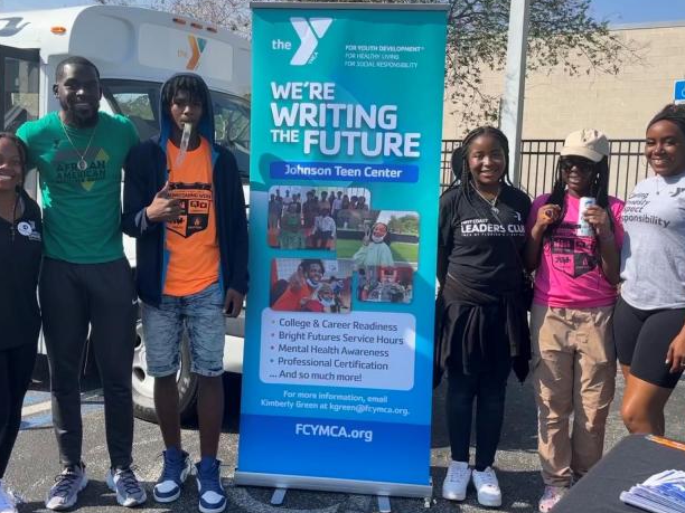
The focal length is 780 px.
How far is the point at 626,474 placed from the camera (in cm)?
222

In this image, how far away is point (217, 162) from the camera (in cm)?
375

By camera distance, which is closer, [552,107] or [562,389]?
[562,389]

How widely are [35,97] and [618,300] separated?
12.6 feet

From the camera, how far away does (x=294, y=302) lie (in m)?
4.00

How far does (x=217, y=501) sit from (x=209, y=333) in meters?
0.81

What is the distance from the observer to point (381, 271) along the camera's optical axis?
395 centimetres

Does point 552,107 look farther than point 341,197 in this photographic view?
Yes

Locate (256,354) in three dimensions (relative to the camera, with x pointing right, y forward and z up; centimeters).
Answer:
(-45, 404, -51)

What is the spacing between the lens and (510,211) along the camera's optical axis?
153 inches

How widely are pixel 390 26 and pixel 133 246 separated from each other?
209 cm

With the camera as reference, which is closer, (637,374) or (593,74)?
(637,374)

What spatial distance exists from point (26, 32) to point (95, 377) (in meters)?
2.60

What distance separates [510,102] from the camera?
7647 mm

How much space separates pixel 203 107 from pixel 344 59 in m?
0.75

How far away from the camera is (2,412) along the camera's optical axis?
3.45m

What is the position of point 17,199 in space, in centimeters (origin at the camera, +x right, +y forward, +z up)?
(-150, 350, 26)

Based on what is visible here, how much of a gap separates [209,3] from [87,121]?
13482 mm

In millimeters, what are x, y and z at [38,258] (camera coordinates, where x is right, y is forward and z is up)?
(-1408, 3528, -11)

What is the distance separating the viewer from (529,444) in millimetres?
4877

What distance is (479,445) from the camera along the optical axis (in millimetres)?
4073
